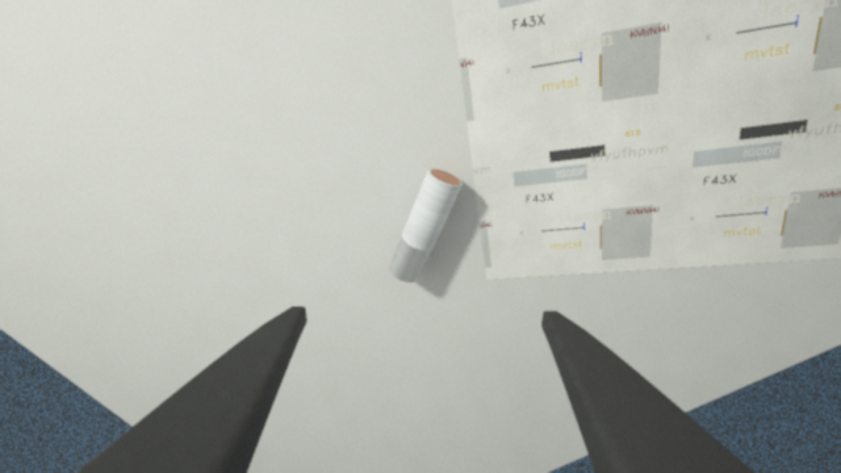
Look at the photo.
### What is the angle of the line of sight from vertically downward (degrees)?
27

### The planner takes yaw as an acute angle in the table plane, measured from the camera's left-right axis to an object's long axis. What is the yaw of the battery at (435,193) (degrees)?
69

